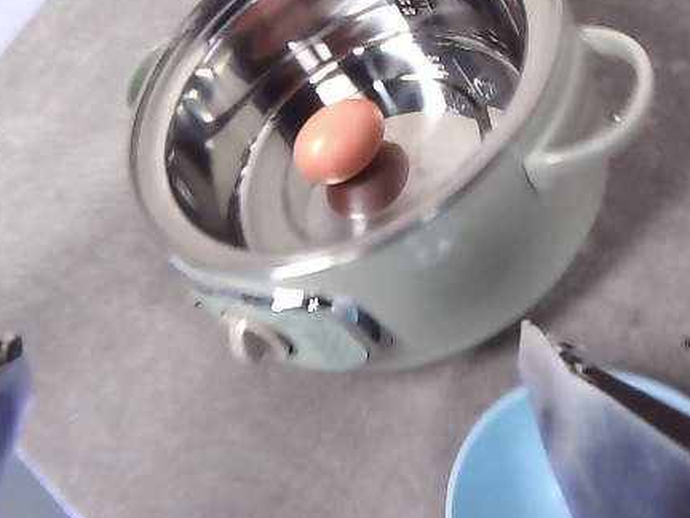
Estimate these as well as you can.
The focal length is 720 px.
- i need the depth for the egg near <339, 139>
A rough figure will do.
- 404 millimeters or so.
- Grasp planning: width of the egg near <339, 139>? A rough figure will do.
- Just about 56 millimeters.
